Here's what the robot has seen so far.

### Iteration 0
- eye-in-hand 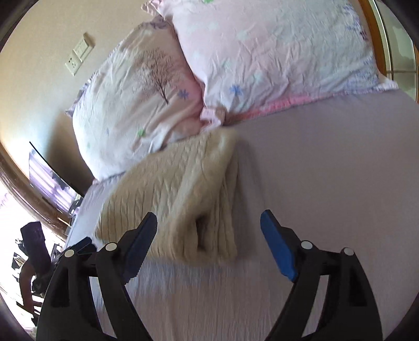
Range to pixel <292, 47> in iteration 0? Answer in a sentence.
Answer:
Looking through the camera, pixel <292, 47> in iteration 0 is about 17.2 centimetres away.

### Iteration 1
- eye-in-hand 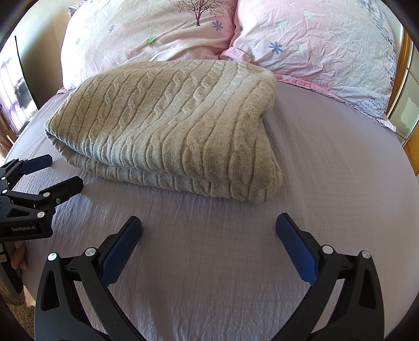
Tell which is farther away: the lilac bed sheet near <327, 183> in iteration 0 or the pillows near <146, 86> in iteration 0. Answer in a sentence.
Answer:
As for the lilac bed sheet near <327, 183> in iteration 0 and the pillows near <146, 86> in iteration 0, the farther away is the pillows.
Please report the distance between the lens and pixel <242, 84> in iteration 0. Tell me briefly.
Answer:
Pixel <242, 84> in iteration 0 is at a depth of 24.6 centimetres.
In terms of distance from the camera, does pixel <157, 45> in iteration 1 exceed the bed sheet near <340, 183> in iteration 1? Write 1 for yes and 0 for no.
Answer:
1
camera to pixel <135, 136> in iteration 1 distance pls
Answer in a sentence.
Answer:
The camera sees pixel <135, 136> in iteration 1 at a depth of 10.1 centimetres.
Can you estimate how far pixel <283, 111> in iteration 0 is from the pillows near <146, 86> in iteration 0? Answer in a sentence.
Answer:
The 3D distance between the pillows near <146, 86> in iteration 0 and pixel <283, 111> in iteration 0 comes to 28.7 centimetres.
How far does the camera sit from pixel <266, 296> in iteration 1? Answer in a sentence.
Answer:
Along the camera's viewing axis, pixel <266, 296> in iteration 1 is 7.9 centimetres out.
